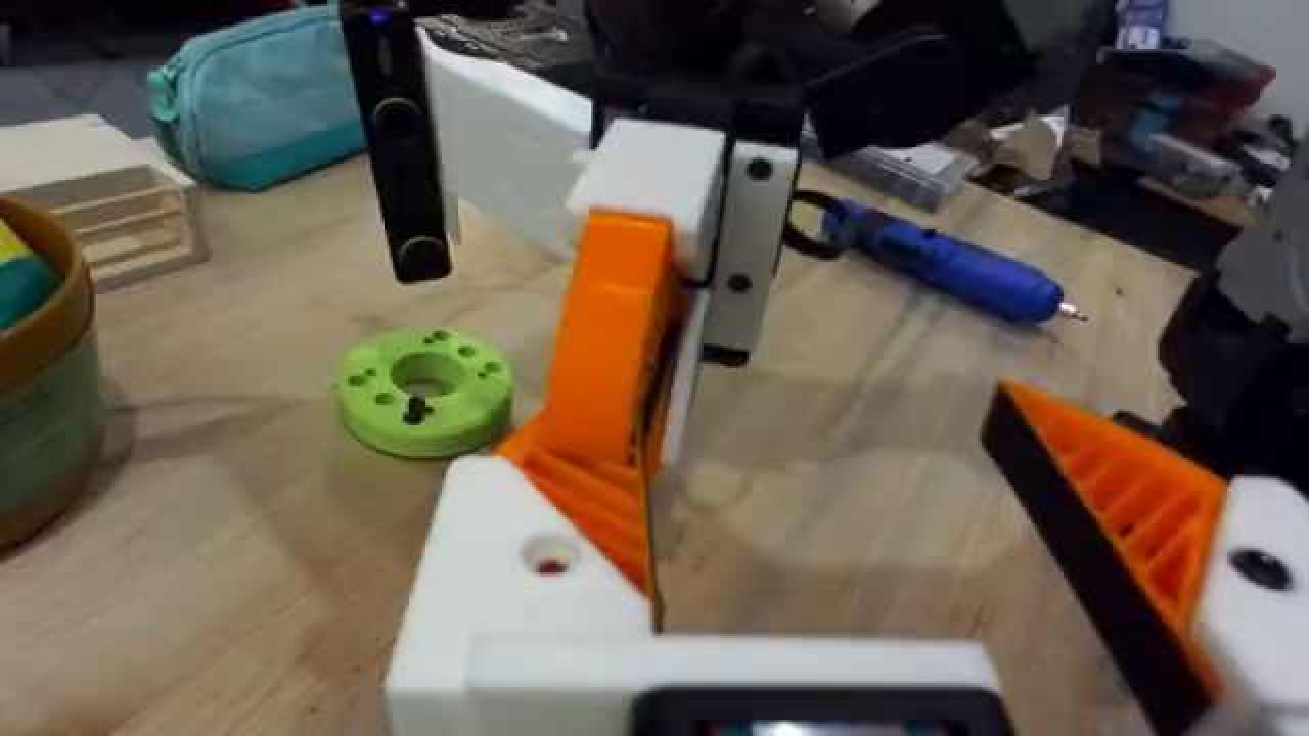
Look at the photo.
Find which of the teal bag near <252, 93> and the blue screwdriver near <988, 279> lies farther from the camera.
the blue screwdriver
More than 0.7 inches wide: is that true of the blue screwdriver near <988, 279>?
yes
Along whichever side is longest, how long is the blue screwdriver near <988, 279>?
23.8 centimetres
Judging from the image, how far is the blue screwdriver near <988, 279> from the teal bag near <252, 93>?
56.8 centimetres
